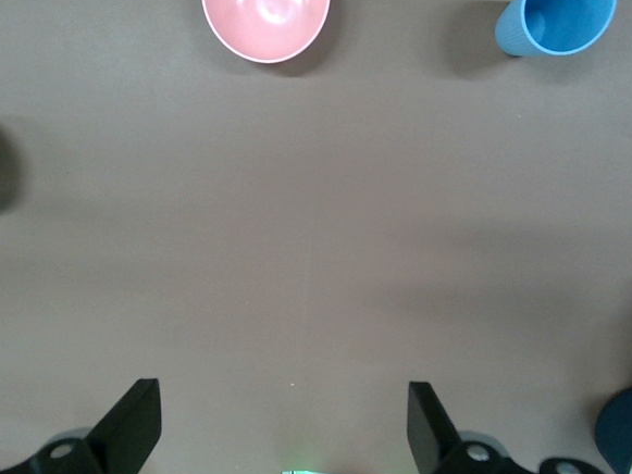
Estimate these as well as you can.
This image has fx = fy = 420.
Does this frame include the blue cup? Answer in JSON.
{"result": true}
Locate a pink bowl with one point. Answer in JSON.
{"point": [267, 12]}
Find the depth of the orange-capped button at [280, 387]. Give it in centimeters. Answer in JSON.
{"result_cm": null}
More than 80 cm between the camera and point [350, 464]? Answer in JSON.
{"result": false}
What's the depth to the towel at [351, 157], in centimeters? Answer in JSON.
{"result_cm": null}
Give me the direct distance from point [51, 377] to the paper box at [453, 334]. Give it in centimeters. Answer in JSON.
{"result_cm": null}
